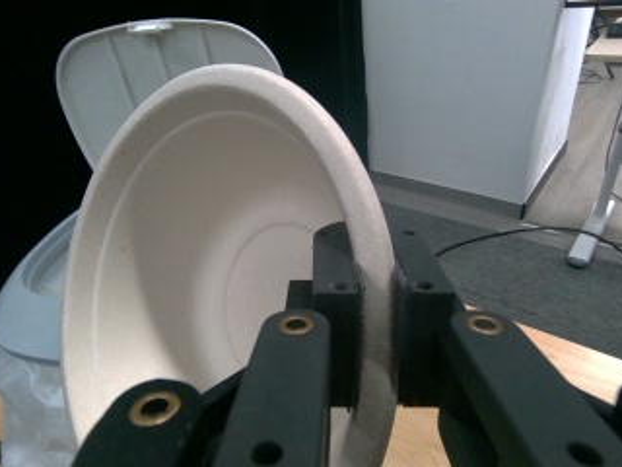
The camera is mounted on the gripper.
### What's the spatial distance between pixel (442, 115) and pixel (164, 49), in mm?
around 1598 mm

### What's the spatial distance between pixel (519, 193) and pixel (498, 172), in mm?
around 122 mm

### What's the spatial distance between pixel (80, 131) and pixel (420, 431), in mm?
around 397 mm

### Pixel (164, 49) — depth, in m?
around 0.280 m

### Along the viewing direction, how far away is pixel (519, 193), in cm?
around 167.3 cm

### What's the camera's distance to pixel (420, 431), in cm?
around 40.8 cm

